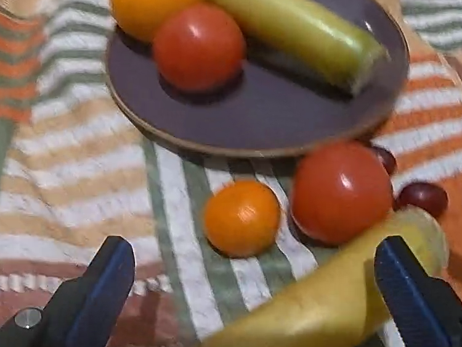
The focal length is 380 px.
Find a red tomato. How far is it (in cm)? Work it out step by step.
Pixel: (198, 48)
Edges: (161, 75), (236, 24)
Apparent size = √((236 − 161)² + (75 − 24)²) = 91 px
True size ≈ 4.8 cm
Distance = focal length × true size ÷ apparent size = 380 × 4.8 ÷ 91 = 20.0 cm
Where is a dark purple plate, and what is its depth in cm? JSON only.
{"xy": [270, 115], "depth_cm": 21.1}
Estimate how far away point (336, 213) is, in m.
0.15
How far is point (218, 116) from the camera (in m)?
0.21
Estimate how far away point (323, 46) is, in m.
0.20
